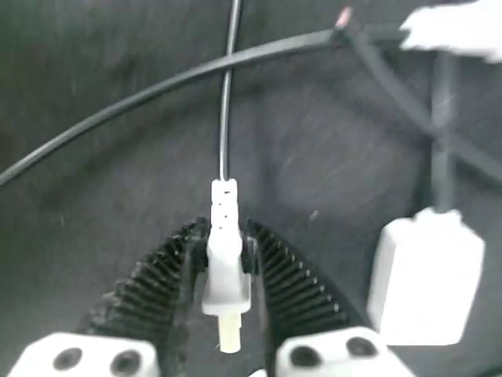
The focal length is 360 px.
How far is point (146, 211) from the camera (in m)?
0.14
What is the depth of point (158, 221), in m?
0.14
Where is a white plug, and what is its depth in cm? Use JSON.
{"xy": [427, 266], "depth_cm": 13.3}
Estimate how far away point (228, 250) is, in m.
0.12
